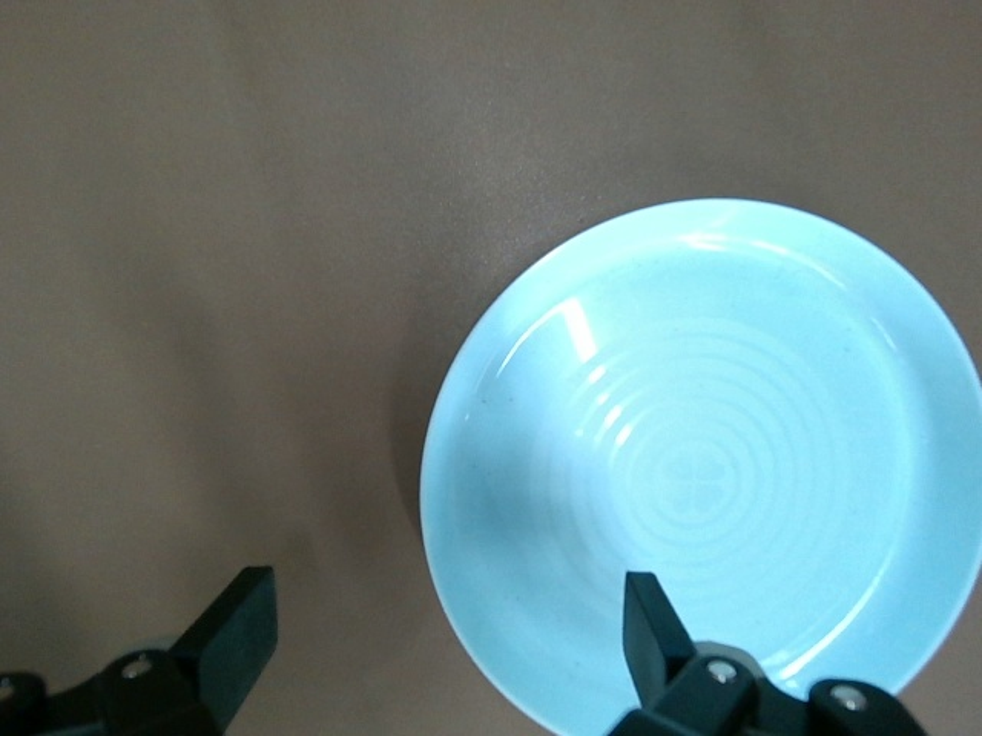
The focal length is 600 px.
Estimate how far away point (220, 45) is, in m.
0.188
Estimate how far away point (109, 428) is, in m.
0.195
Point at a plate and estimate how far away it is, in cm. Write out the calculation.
Location: (717, 399)
Edge pixels: (664, 204), (727, 643)
Apparent span = sqrt((727 - 664)^2 + (643 - 204)^2) = 443 px
True span ≈ 15.1 cm
Distance = focal length * true span / apparent span = 600 * 15.1 / 443 = 20.5 cm
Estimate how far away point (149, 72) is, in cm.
18.7
